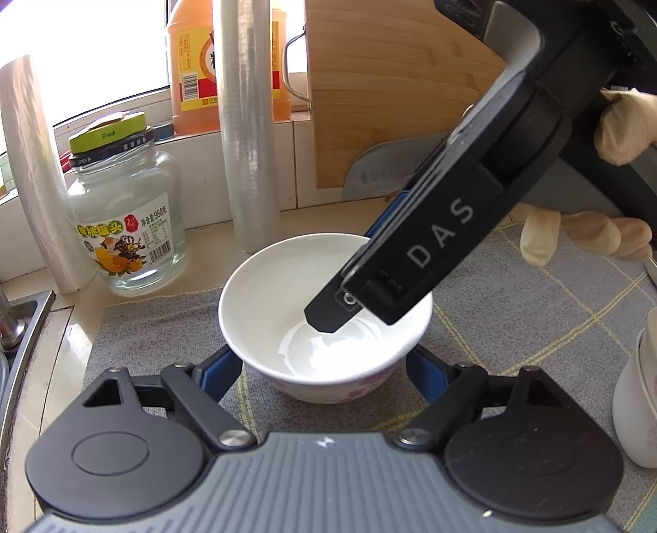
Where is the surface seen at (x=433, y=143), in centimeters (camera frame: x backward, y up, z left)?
(-27.5, 13.3, -11.0)

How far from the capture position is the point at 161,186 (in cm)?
21.9

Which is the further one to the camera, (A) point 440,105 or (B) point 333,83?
(A) point 440,105

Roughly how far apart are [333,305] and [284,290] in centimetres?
6.7

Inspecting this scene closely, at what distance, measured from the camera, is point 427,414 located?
0.068 meters

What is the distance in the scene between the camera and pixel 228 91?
0.202 m

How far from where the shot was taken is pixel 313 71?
0.241 m

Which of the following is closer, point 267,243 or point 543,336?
point 543,336

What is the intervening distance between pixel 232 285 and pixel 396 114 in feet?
0.751

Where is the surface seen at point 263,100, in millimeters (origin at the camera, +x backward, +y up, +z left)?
(-218, 143, 50)

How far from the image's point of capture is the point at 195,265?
273 mm

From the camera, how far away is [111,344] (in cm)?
19.1

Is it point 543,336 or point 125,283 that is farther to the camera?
point 125,283

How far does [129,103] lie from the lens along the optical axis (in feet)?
1.022

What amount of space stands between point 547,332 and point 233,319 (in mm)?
231

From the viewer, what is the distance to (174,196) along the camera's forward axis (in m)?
0.238

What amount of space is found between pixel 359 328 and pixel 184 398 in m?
0.124

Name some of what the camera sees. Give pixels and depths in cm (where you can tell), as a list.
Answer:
- grey checked mat (164, 328): 20.6 cm
- white bowl (263, 296): 18.1 cm
- white cup (636, 388)
